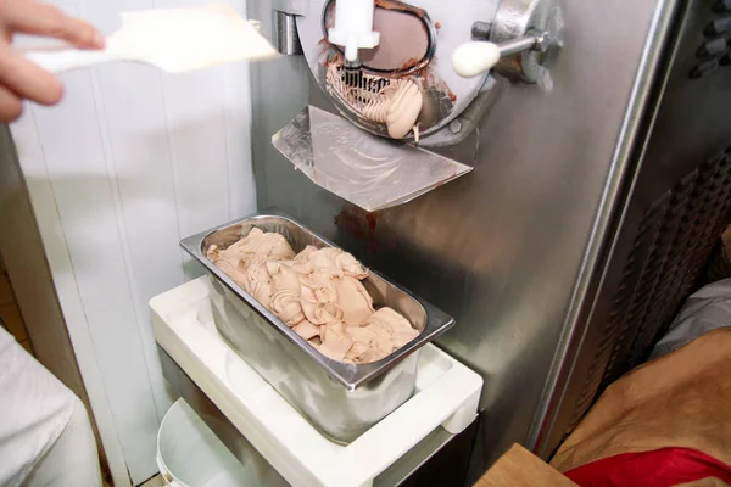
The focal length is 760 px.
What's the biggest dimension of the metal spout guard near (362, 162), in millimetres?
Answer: 267 mm
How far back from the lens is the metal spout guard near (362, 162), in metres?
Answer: 1.023 m
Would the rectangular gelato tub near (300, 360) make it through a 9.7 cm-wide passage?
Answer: no
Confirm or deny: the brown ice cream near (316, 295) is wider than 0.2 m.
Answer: no
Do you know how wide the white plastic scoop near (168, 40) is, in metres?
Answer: 0.064 m
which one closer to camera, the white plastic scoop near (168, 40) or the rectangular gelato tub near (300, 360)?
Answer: the white plastic scoop
